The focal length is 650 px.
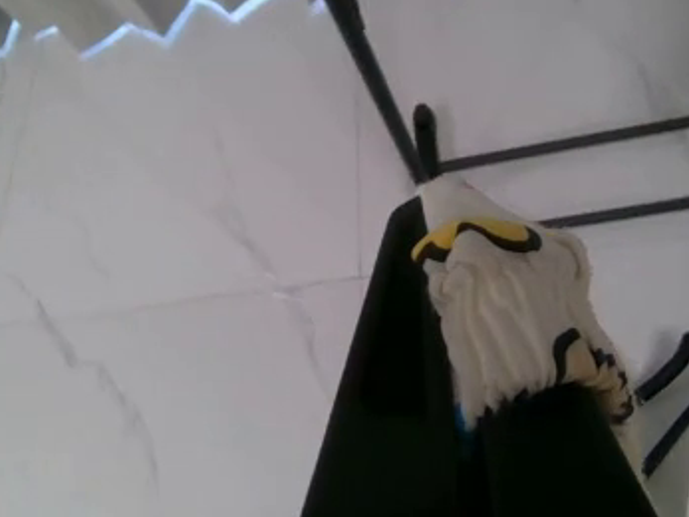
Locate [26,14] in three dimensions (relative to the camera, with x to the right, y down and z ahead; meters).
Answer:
(-0.707, -0.544, 1.454)

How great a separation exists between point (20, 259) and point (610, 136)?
3.577 feet

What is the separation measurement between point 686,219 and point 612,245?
4.57 inches

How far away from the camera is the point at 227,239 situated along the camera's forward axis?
1.159 meters

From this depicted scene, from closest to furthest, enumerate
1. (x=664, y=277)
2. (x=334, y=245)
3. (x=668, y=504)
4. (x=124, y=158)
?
1. (x=668, y=504)
2. (x=664, y=277)
3. (x=334, y=245)
4. (x=124, y=158)

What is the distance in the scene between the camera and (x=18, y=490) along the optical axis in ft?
3.502

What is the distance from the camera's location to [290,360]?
40.92 inches

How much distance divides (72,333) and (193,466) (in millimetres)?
342

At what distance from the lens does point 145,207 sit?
1.232m

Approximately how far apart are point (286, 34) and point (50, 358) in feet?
2.473

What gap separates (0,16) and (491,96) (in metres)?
1.141

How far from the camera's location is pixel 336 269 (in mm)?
1082

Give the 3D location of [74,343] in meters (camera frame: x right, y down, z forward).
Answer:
(-0.465, 0.145, 1.151)

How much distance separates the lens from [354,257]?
1.082m

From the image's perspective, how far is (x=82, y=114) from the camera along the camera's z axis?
1.370m

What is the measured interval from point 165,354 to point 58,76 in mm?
731

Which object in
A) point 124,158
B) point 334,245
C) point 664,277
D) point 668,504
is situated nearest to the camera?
point 668,504

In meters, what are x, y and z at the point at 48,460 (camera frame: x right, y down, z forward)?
(-0.473, 0.323, 1.076)

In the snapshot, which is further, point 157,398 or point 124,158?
point 124,158

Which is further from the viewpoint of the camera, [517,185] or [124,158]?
[124,158]

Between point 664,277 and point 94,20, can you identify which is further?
point 94,20

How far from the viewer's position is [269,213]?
1158 millimetres

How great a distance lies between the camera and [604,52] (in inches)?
42.59
